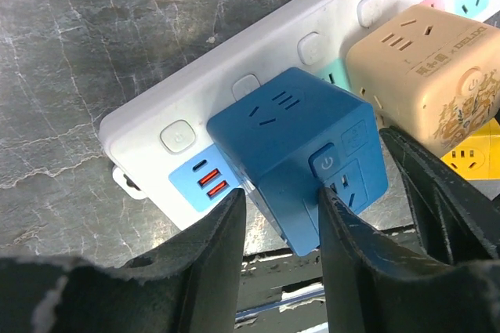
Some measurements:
Which way would a fan aimed from the yellow plug near (427,64) at the blue cube plug near (294,135) push the air, left or right as seen by the camera?
Answer: left
To set a sponge in the same half of the image as the yellow plug near (427,64), should the robot put it in the left or right half?
Answer: right
If the photo were read like a map with north at the top, which of the yellow plug near (427,64) or the blue cube plug near (294,135) would be further south?
Answer: the blue cube plug
Suppose the image is a map with north at the bottom. Is the blue cube plug near (294,135) north of the yellow plug near (427,64)?
Answer: yes
